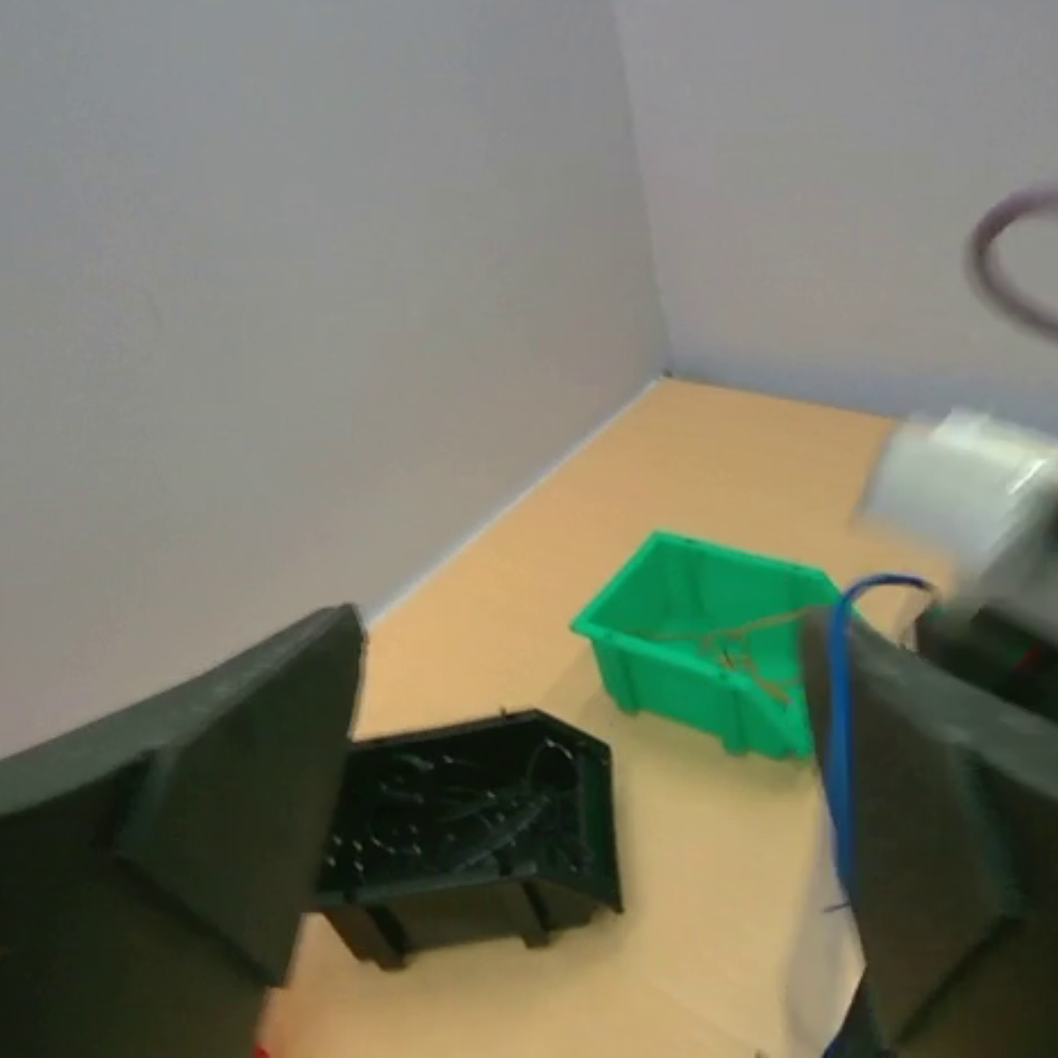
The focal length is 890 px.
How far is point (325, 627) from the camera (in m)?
0.132
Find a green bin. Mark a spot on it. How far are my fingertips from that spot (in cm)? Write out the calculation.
Where the fingertips would meet: at (577, 622), depth ≈ 14.9 cm
Green bin: at (689, 627), depth ≈ 70.8 cm
Ahead = object depth − fingertip depth = 70.8 − 14.9 = 55.9 cm
Right of the fingertips ≈ 6.7 cm
Down from the fingertips ≈ 6.5 cm
Distance = √(ahead² + right² + down²) = √(55.9² + 6.7² + 6.5²) = 56.7 cm
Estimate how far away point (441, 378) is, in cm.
79.9
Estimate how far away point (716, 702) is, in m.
0.583
